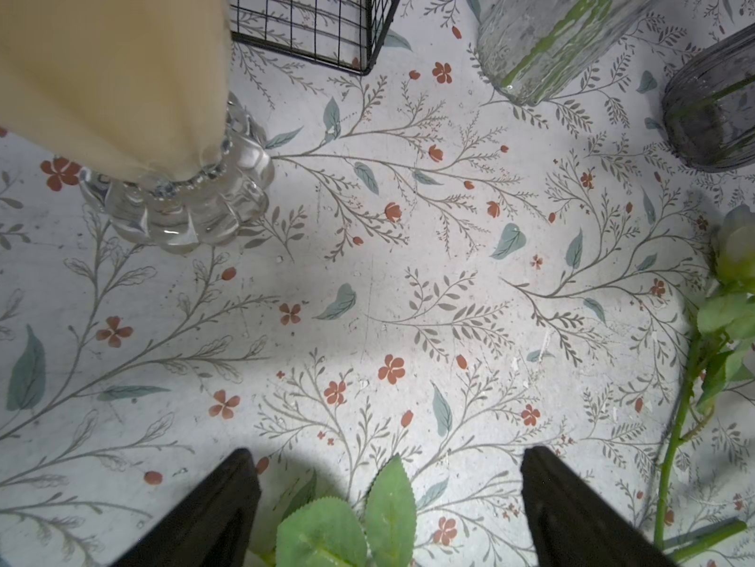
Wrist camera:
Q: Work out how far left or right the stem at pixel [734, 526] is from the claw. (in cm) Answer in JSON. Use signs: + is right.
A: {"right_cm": 27.5}
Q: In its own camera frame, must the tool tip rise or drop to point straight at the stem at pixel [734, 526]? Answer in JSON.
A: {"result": "down"}
